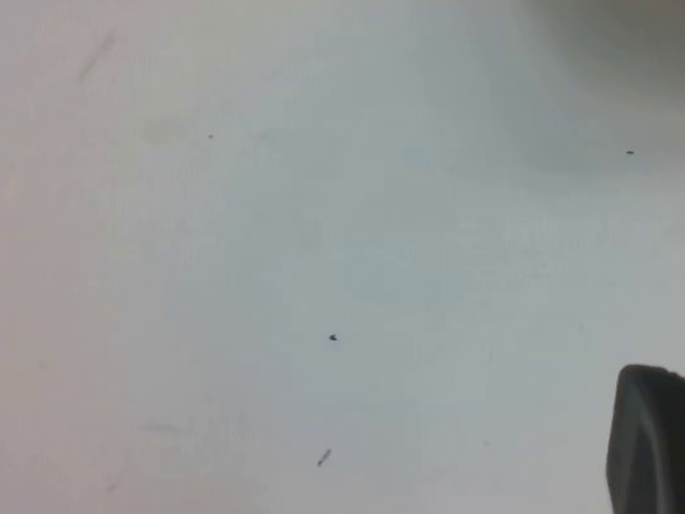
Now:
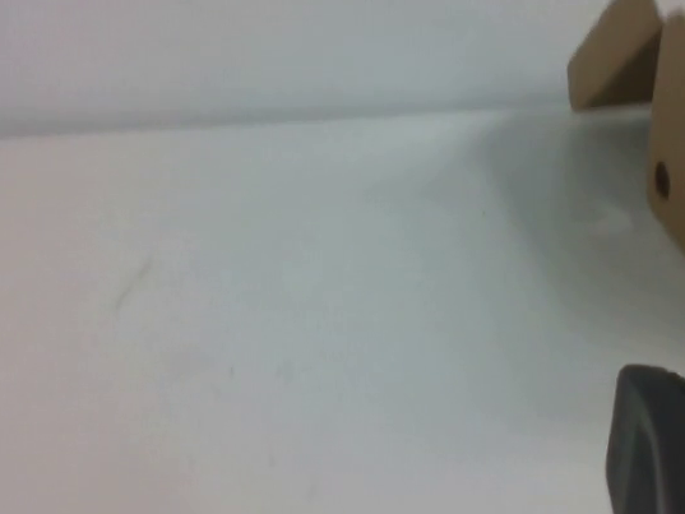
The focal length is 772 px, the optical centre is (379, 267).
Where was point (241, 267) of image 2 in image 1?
[216, 42]
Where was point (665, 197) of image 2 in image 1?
out of view
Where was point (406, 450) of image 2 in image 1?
[401, 219]
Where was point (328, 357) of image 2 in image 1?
[315, 131]
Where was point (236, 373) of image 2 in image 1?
[218, 150]
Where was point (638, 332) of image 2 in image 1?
[648, 89]
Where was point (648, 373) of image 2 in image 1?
on the gripper
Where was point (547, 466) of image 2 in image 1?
[549, 226]
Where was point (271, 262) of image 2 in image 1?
[247, 35]
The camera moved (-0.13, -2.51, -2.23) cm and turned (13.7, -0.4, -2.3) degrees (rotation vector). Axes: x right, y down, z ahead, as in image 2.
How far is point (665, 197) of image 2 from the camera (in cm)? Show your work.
In image 1: out of view, so can't triangulate
Depth by eye ~ 52.8 cm
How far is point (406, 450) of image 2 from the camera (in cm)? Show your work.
In image 1: (401, 219)
Lens distortion: small
Without the rotation = (401, 219) rotated by (-13.7, 0.4, 2.3) degrees = (405, 406)
Shift in y = 406 - 450 = -44 px
Pixels from centre = 406 - 267 = 139 px
Depth = (focal length * move down - pixels from centre * move ahead) / shift = (772 * (-2.51) - 139 * (-2.23)) / (-44) = (-1937.72 - (-309.97)) / (-44) = -1627.75 / (-44) = 37.0 cm
